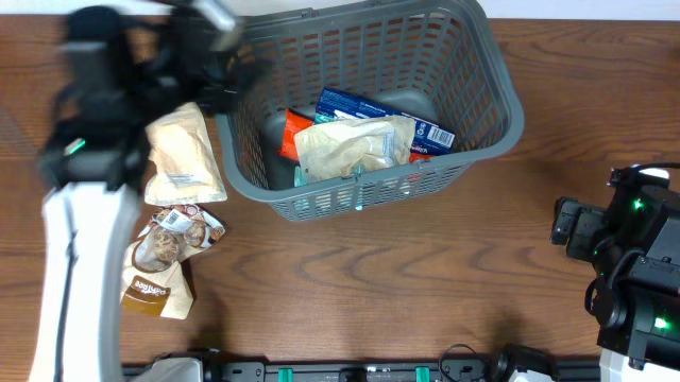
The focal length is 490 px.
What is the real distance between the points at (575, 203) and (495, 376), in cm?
29.0
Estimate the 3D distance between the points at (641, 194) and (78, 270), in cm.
52.0
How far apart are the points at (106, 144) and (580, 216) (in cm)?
53.0
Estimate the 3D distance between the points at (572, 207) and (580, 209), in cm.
1.2
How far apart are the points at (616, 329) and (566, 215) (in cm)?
20.2
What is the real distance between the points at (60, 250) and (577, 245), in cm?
56.6
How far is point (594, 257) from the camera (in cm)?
55.7
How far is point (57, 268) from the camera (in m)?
0.400
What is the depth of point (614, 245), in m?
0.536
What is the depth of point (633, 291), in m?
0.436
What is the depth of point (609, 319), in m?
0.440
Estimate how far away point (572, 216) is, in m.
0.615
